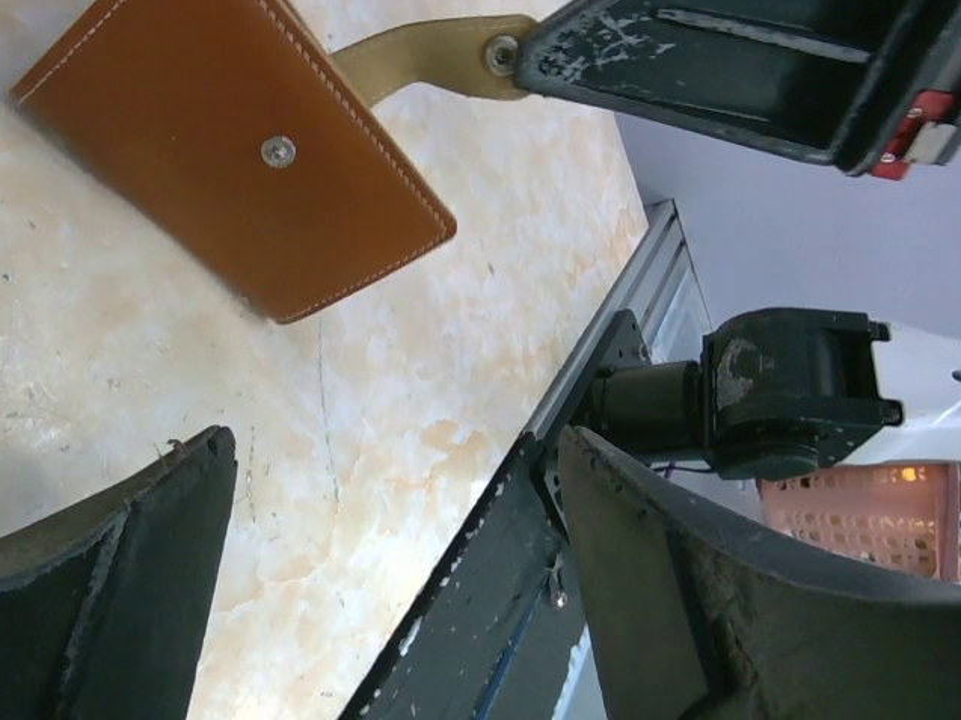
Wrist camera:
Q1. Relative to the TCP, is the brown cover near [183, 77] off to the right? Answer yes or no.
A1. no

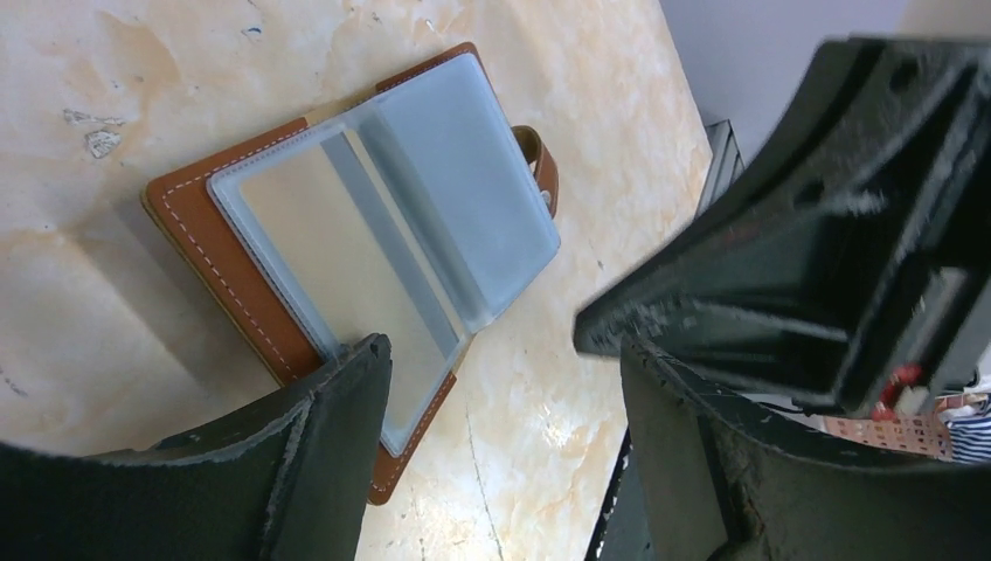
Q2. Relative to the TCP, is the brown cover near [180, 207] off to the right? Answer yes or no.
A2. no

